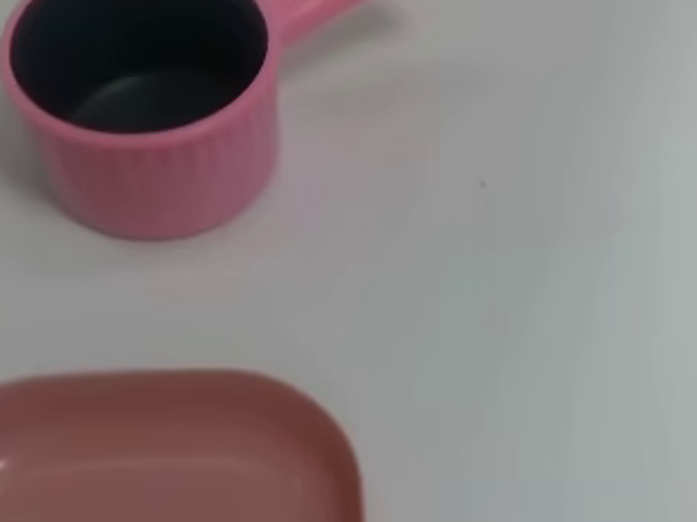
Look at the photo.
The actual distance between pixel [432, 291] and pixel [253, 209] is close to 2.8 inches.
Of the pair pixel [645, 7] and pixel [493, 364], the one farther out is pixel [645, 7].
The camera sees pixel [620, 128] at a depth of 19.8 inches.
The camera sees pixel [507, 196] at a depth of 19.0 inches.
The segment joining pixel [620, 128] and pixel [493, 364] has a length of 4.6 inches.
